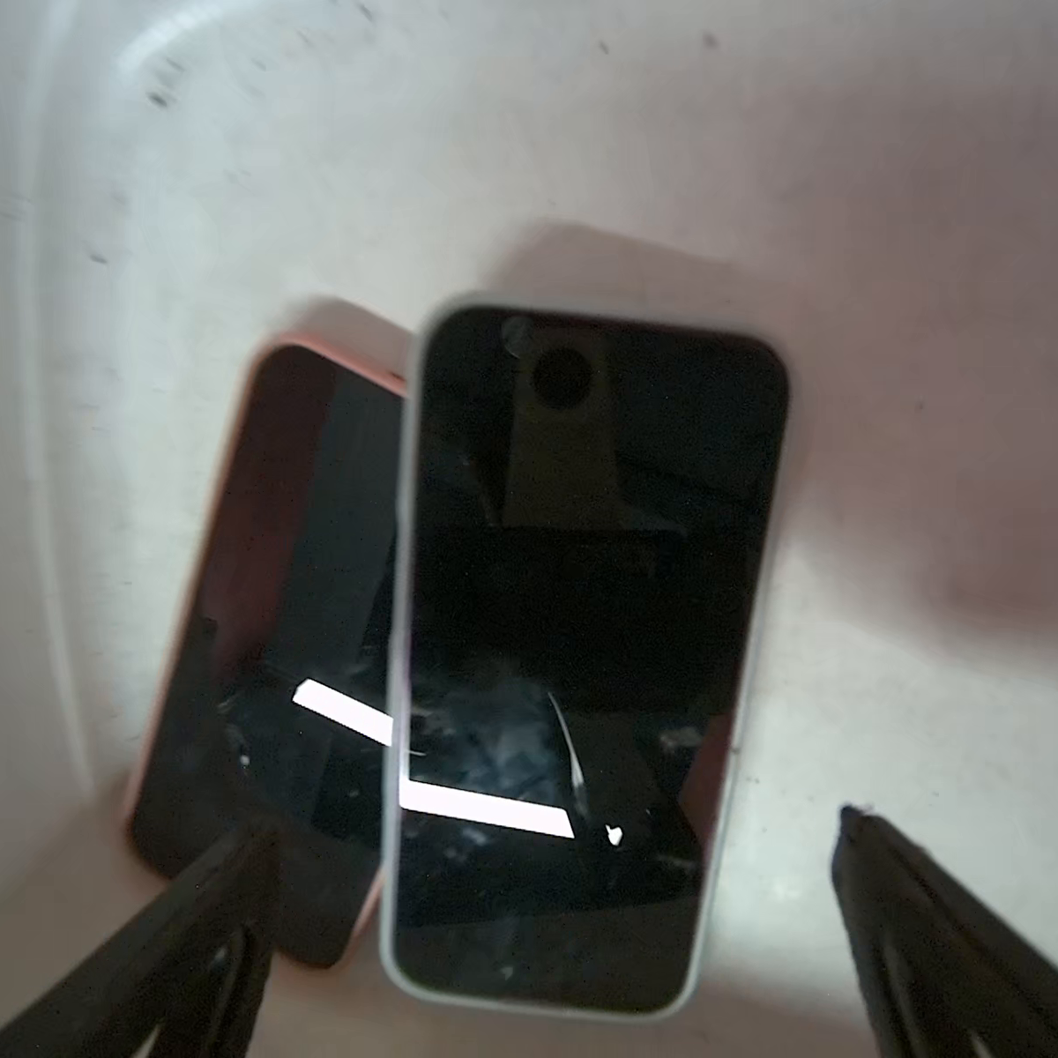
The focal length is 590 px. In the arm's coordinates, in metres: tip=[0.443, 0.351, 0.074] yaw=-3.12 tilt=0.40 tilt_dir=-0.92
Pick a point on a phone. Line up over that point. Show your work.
Phone: at (535, 835)
Where the gripper would land: (599, 735)
Error right in the image ≈ -0.016 m
Error up in the image ≈ -0.024 m
Image right, in the arm's axes = (cos(yaw), sin(yaw)) = (cos(-3.12), sin(-3.12)) = (-1.000, -0.022)
Image up, in the arm's axes = (-sin(yaw), cos(yaw)) = (0.022, -1.000)
Move = error right * image right + error up * image up = -0.016 * (-1.000, -0.022) + (-0.024) * (0.022, -1.000) = (0.015, 0.024) m
Target = tip + move = (0.443, 0.351) + (0.015, 0.024) = (0.458, 0.375) m
Distance to move = sqrt(0.015^2 + 0.024^2) = 0.028 m
Lined up already (within 0.02 m)? 0.028 >= 0.02, so no
